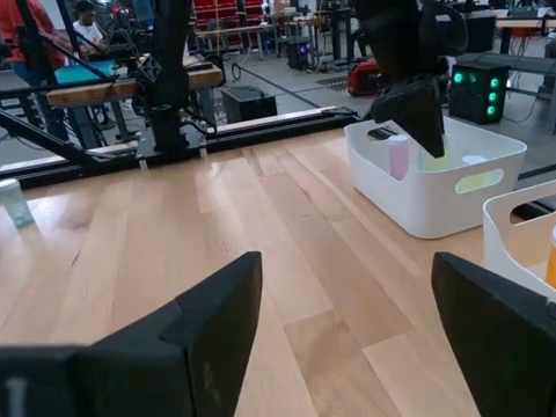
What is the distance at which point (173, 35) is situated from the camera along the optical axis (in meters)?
0.591

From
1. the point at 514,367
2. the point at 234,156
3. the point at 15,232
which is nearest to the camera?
the point at 514,367

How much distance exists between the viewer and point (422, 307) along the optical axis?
303 millimetres

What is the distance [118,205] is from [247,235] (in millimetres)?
235

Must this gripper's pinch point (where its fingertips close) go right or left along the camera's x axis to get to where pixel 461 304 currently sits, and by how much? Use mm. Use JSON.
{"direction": "right", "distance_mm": 22}

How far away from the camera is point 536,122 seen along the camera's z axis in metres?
2.676

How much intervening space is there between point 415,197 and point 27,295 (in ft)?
1.307

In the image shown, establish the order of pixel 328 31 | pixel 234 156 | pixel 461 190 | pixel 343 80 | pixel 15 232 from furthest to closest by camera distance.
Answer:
pixel 328 31
pixel 343 80
pixel 234 156
pixel 15 232
pixel 461 190

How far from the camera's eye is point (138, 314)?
0.348 metres

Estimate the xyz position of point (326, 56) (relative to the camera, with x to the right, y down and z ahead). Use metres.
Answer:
(0.574, -1.792, 4.388)

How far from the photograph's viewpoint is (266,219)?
1.555ft

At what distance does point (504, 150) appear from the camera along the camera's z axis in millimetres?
397

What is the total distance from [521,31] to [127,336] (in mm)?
2916

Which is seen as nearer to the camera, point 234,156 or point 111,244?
point 111,244

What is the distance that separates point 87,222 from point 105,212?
0.029 meters

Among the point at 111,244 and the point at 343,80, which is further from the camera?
the point at 343,80

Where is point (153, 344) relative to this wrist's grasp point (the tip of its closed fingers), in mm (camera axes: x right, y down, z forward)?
(-40, 3, -47)

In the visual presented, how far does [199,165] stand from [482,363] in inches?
25.39

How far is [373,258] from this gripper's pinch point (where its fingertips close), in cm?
27.8

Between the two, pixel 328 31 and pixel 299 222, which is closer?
pixel 299 222

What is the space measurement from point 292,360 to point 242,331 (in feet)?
0.677

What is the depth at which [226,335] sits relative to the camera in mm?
79

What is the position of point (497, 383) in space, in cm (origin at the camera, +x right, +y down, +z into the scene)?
(4.4, 3.5, 7.0)

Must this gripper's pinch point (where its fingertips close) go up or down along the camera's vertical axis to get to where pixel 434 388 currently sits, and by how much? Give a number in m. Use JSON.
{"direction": "down", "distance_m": 0.100}

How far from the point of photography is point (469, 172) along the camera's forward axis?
34.8 centimetres

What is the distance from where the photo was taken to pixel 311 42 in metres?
4.293

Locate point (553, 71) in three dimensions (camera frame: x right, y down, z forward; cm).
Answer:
(183.4, -91.7, 232.8)
